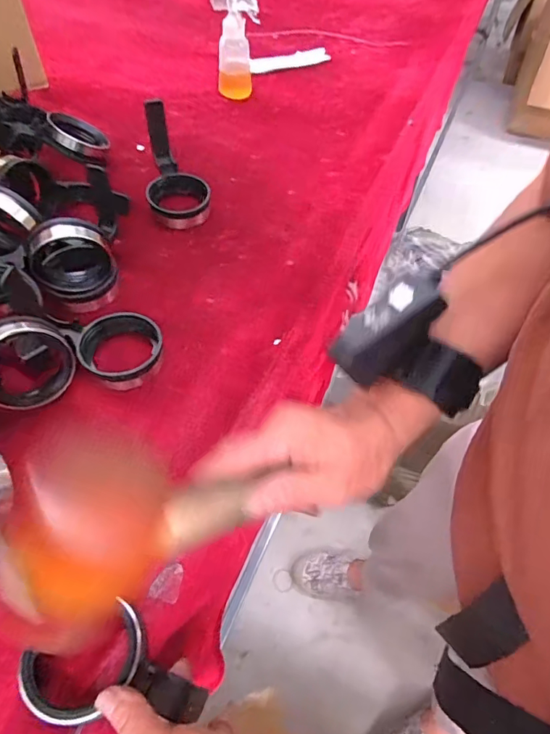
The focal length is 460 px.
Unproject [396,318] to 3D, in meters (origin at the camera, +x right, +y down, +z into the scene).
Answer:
(0.068, -0.027, 0.258)

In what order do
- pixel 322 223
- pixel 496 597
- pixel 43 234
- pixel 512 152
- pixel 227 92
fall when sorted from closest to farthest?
pixel 496 597 < pixel 43 234 < pixel 322 223 < pixel 227 92 < pixel 512 152

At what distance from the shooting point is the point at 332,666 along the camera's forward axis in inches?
34.91

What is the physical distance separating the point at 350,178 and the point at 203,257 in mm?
235

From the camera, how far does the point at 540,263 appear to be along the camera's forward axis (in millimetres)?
256

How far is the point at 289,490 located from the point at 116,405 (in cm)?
21.3

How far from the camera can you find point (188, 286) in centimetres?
50.1

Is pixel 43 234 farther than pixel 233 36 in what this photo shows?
No

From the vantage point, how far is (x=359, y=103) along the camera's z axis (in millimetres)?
749

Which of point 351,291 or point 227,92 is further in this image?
point 227,92

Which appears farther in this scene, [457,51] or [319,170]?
[457,51]

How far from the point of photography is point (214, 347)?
45.3cm

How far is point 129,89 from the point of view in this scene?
29.18 inches

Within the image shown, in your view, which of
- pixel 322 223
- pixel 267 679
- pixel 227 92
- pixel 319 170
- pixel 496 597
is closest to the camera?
pixel 496 597

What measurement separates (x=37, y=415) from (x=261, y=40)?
32.87 inches

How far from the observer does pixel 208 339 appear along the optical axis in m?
0.460

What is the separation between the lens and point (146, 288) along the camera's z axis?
49.8 centimetres

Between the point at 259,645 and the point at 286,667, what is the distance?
0.069 m

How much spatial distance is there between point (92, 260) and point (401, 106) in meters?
0.577

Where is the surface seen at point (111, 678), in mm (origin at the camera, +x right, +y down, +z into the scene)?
(-102, 194, 282)

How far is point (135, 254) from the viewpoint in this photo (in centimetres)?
52.5

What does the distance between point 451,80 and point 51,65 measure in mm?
732

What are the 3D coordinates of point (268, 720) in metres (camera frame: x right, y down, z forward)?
(-0.010, 0.558, 0.704)
